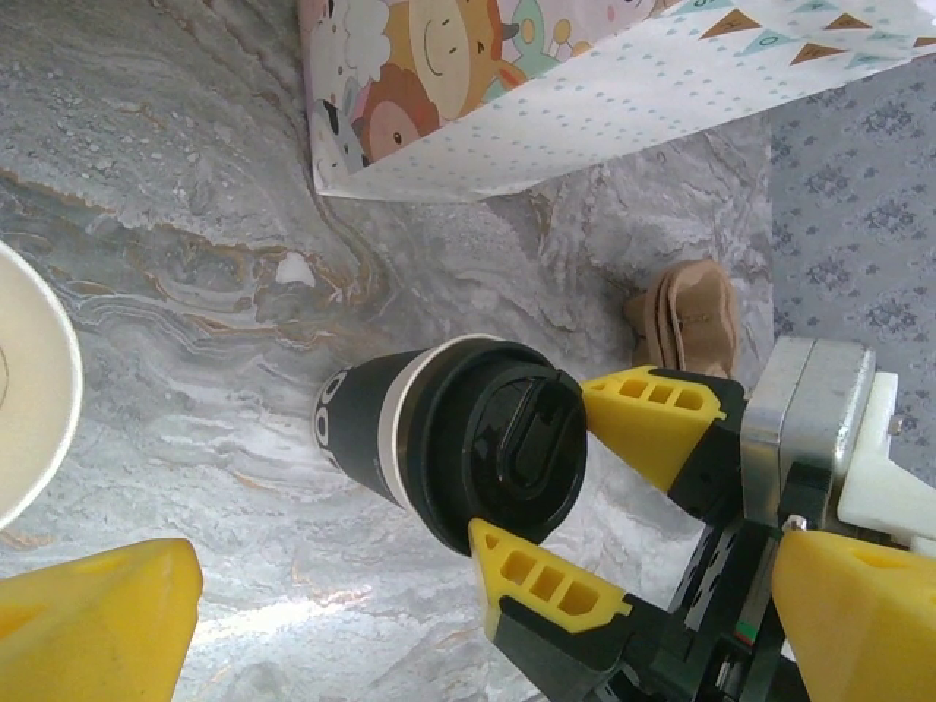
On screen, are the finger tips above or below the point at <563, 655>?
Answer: above
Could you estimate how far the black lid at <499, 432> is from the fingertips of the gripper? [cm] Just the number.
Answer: 12.9
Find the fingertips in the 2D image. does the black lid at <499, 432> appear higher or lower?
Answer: higher
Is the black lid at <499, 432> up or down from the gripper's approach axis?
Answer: down
